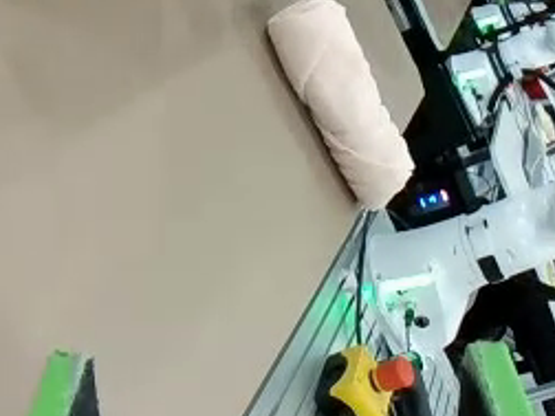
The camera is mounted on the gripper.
[request] Planning a pinch grasp: is the cream-pink towel roll narrower than the 90 millimeters finger gap?
[reply] Yes.
[request] The cream-pink towel roll — real length?
[reply] Somewhere around 215 millimeters.
[request] Depth estimate for the cream-pink towel roll, please.
[reply] It's about 746 millimeters away.
